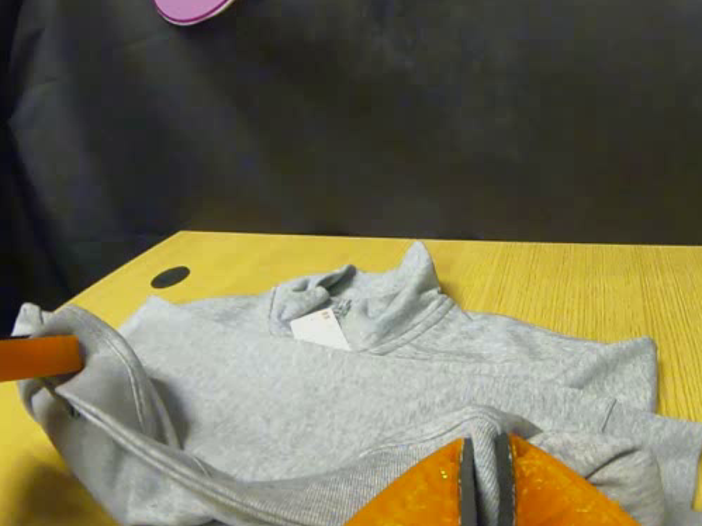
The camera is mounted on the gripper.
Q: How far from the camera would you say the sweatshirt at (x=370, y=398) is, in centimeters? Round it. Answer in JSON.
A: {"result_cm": 28}
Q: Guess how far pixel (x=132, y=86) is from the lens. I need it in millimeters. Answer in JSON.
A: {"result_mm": 596}
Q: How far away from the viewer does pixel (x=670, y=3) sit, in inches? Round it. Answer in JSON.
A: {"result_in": 10}
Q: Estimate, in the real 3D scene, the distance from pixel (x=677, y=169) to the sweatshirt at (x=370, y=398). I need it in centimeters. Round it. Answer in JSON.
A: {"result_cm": 36}
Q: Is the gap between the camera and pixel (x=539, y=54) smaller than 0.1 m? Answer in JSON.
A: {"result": false}
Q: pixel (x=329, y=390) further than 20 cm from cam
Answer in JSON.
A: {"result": true}
